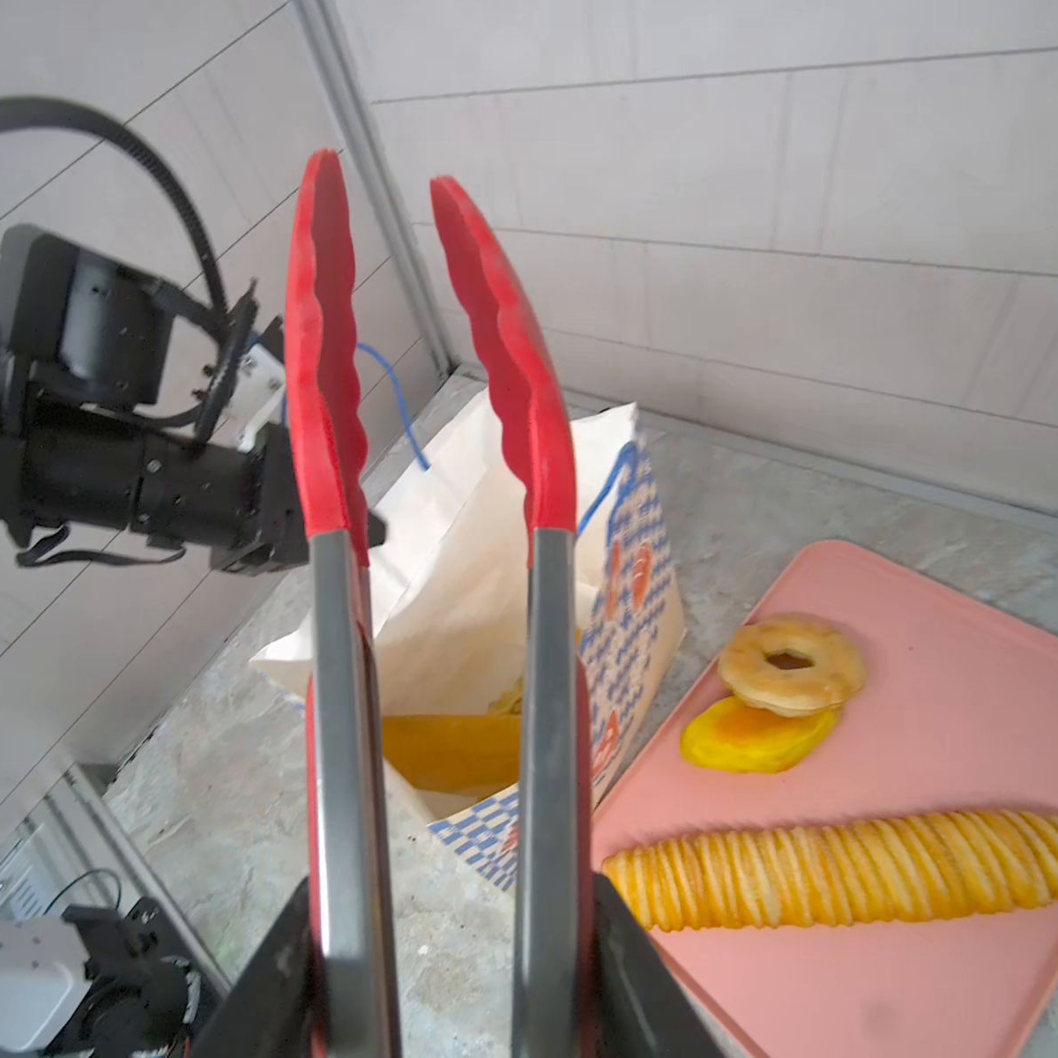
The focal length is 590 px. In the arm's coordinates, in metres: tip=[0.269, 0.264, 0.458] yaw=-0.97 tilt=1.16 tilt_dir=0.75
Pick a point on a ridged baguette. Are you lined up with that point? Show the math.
Ridged baguette: at (864, 871)
Where the gripper would land if lowered straight down: (654, 1033)
Error right in the picture ≈ 0.158 m
Error up in the picture ≈ 0.082 m
Picture right, in the arm's axes = (cos(yaw), sin(yaw)) = (cos(-0.97), sin(-0.97)) = (0.565, -0.825)
Picture up, in the arm's axes = (-sin(yaw), cos(yaw)) = (0.825, 0.565)
Move = error right * picture right + error up * picture up = 0.158 * (0.565, -0.825) + 0.082 * (0.825, 0.565) = (0.157, -0.084) m
Goal = tip + move = (0.269, 0.264) + (0.157, -0.084) = (0.426, 0.180) m
Length of the move = sqrt(0.157^2 + (-0.084)^2) = 0.178 m
Lined up (within 0.02 m)? 0.178 >= 0.02, so no
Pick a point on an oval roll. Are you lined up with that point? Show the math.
Oval roll: at (758, 736)
Where the gripper would land if lowered straight down: (654, 1033)
Error right in the picture ≈ 0.115 m
Error up in the picture ≈ 0.171 m
Picture right, in the arm's axes = (cos(yaw), sin(yaw)) = (cos(-0.97), sin(-0.97)) = (0.565, -0.825)
Picture up, in the arm's axes = (-sin(yaw), cos(yaw)) = (0.825, 0.565)
Move = error right * picture right + error up * picture up = 0.115 * (0.565, -0.825) + 0.171 * (0.825, 0.565) = (0.206, 0.002) m
Goal = tip + move = (0.269, 0.264) + (0.206, 0.002) = (0.475, 0.266) m
Length of the move = sqrt(0.206^2 + 0.002^2) = 0.206 m
Lined up (within 0.02 m)? 0.206 >= 0.02, so no
